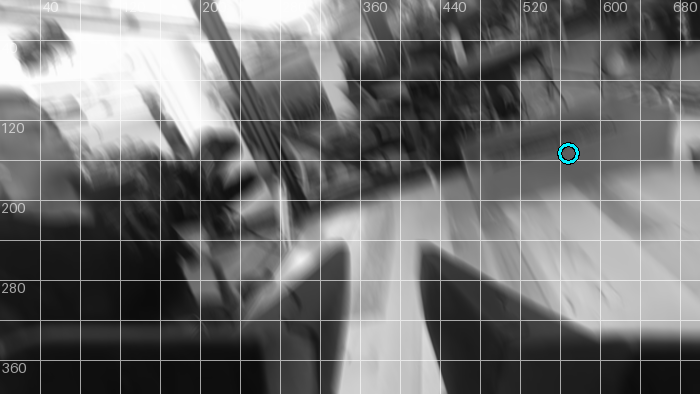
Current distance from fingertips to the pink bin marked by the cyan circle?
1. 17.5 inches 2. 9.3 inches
1
